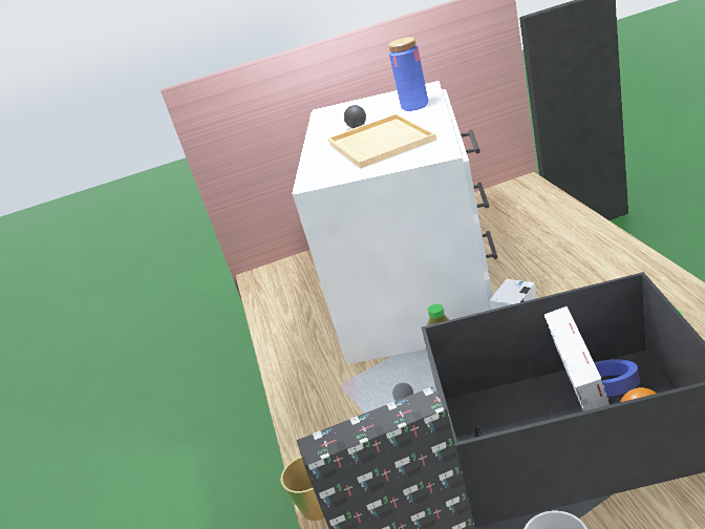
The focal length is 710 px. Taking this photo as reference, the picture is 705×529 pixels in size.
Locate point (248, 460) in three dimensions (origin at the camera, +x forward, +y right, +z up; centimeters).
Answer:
(238.4, -34.8, -65.3)

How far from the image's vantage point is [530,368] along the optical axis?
4.269 ft

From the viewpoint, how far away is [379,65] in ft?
5.996

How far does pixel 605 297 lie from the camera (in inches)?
48.72

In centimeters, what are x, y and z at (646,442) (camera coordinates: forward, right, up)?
(100.8, 42.2, -25.5)

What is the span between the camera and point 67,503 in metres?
2.426

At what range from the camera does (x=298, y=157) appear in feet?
6.160

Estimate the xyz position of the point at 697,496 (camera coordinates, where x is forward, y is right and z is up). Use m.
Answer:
(1.013, 0.498, -0.336)

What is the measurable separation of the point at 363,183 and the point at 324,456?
0.567 metres

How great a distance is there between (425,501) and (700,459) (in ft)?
1.386

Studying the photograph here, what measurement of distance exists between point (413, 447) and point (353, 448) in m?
0.082

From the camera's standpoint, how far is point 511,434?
3.221 feet

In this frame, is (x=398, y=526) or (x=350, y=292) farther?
(x=350, y=292)

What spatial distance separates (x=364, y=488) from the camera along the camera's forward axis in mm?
913

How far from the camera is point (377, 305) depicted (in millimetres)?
1422

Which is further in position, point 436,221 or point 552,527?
point 436,221

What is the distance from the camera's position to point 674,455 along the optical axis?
102.4 cm

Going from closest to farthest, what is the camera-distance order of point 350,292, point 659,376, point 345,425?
1. point 345,425
2. point 659,376
3. point 350,292

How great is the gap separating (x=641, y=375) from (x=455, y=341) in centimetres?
33.5

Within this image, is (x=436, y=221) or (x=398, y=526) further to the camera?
(x=436, y=221)

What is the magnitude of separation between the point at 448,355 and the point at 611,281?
0.312m

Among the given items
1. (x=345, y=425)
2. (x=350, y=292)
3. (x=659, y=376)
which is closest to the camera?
(x=345, y=425)

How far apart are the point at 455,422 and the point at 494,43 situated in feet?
3.557
